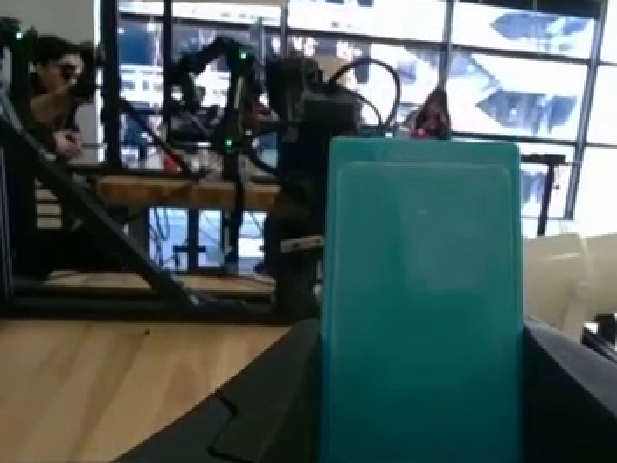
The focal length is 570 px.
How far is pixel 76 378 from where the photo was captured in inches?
22.60

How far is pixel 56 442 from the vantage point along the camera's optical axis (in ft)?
1.55

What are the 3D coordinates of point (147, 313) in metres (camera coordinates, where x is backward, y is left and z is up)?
(-0.721, 0.195, -0.101)

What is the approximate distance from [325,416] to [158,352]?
0.58 meters

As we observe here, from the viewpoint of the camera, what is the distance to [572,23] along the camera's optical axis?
159.44 inches

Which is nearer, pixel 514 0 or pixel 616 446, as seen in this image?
pixel 616 446

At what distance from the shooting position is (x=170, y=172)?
1871 mm

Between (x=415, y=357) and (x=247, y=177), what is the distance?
5.549 ft

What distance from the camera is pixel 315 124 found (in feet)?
1.82

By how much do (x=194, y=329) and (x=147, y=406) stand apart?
17.9 centimetres

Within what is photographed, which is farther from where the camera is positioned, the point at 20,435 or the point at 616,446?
the point at 20,435

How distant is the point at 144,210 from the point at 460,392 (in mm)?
1763

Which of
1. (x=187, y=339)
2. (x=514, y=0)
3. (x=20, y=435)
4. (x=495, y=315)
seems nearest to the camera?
(x=495, y=315)

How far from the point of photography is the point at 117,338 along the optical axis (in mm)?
673

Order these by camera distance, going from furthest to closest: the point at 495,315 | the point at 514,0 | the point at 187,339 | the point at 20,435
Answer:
the point at 514,0 → the point at 187,339 → the point at 20,435 → the point at 495,315

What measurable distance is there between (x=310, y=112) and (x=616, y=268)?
36.0 centimetres

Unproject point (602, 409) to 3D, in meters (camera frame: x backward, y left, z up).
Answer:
(-0.065, -0.036, -0.022)

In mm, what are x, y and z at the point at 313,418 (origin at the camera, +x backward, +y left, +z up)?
(-88, -1, -29)

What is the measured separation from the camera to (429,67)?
13.749 feet

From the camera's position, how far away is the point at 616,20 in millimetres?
4023

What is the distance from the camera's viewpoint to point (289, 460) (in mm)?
74

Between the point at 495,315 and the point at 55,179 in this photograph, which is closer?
the point at 495,315

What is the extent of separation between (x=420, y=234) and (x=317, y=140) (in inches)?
18.68
